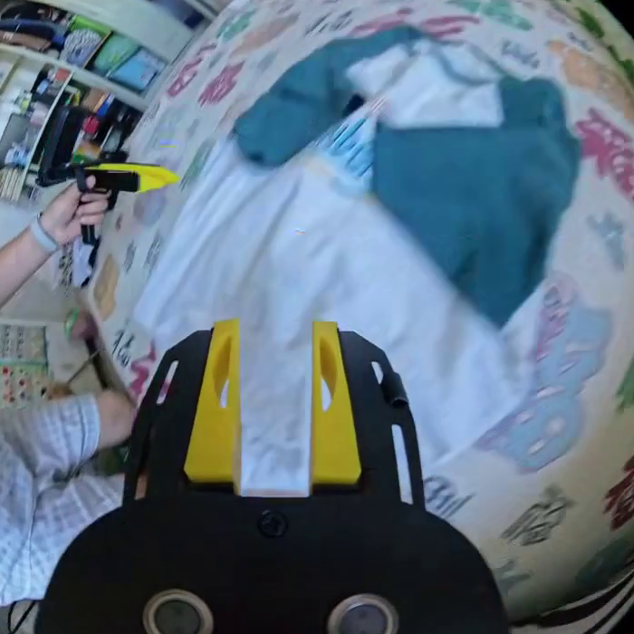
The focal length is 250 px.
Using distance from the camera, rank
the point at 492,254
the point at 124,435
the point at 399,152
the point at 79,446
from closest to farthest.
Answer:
1. the point at 492,254
2. the point at 399,152
3. the point at 79,446
4. the point at 124,435

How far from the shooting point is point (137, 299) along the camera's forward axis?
43.3cm

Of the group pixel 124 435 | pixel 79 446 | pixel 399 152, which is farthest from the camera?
pixel 124 435

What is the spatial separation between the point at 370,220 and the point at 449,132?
0.13 metres

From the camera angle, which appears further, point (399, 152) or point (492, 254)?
point (399, 152)

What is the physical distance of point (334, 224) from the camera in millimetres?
255

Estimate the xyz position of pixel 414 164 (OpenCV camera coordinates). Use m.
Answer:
(0.100, -0.150, 0.220)

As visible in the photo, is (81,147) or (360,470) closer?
(360,470)

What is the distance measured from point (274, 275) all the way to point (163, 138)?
0.54 meters

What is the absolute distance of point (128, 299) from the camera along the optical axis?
1.489 feet

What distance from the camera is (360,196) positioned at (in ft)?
0.80

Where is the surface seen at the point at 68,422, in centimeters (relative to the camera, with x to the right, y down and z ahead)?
(-56.1, 24.1, 36.7)

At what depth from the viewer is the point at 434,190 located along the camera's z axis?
21.2cm

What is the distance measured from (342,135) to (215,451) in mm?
319

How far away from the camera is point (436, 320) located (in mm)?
211

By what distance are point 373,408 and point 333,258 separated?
197 mm

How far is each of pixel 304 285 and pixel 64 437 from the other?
0.63m

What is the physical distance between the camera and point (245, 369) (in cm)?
29.5

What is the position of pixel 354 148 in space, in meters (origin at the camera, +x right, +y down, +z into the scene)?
(0.046, -0.184, 0.248)

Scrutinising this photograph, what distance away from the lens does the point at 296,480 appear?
10.08 inches

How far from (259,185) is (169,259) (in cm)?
20.6

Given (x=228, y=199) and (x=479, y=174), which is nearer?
(x=479, y=174)

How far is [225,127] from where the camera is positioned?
35.6 cm
